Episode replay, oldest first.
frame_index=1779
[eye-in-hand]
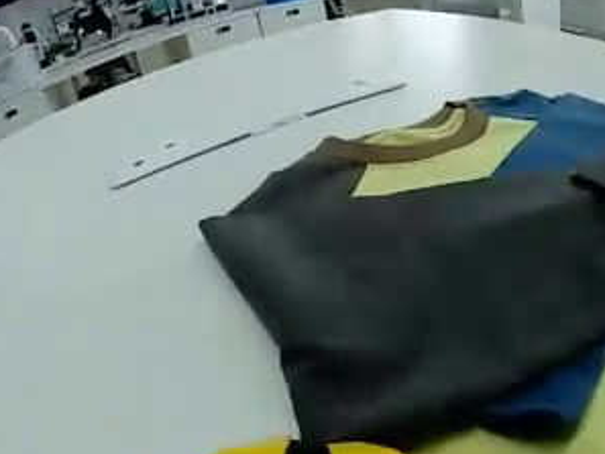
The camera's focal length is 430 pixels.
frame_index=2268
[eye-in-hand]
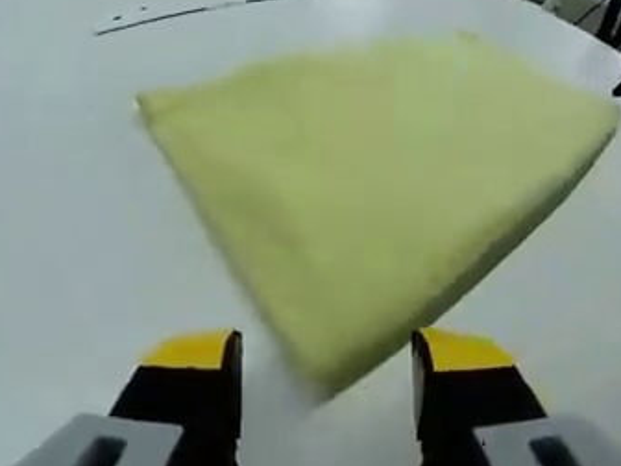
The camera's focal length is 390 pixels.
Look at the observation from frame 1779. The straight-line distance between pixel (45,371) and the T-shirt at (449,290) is 0.181 m.
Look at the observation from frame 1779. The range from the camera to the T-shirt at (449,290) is 0.155 m.
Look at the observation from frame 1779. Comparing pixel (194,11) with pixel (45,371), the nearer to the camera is pixel (45,371).
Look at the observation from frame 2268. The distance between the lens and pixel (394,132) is 0.236 m.
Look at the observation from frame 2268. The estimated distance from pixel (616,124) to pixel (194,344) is 0.399 m.
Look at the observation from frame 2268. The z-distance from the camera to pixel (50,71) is 0.267 m.
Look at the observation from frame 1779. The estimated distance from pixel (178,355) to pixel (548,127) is 0.281 m.
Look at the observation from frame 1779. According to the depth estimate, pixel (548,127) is 0.269 m from the camera.
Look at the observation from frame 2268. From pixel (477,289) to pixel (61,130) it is 0.264 m.
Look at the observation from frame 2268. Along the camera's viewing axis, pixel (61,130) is 0.216 m out.
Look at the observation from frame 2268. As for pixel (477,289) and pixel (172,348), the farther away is pixel (477,289).
